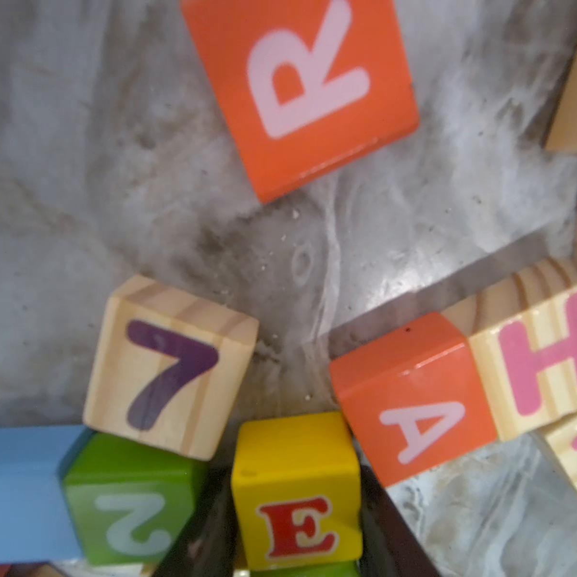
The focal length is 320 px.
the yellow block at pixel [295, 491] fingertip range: 2.4 centimeters
